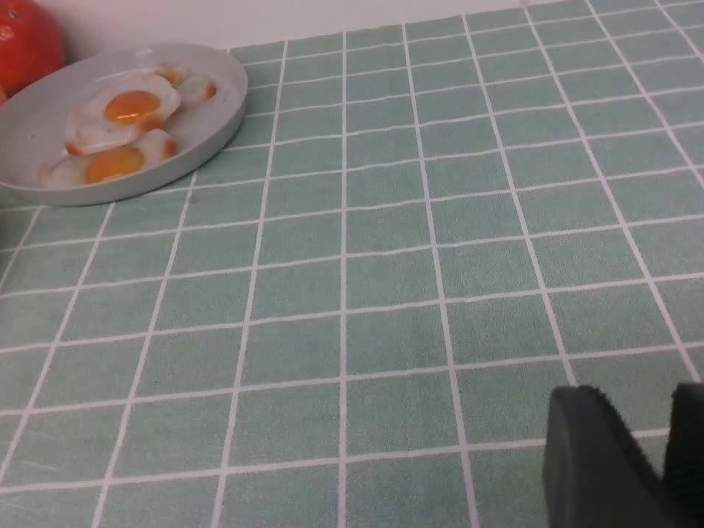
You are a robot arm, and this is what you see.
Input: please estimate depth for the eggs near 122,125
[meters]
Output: That's 0.463 m.
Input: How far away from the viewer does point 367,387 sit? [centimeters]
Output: Around 28.8 cm.
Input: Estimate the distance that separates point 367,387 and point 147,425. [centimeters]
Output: Roughly 9.7 cm.
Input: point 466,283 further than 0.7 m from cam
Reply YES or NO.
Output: NO
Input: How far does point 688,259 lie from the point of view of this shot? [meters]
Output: Around 0.313 m.
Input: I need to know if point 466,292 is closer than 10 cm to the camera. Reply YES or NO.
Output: NO
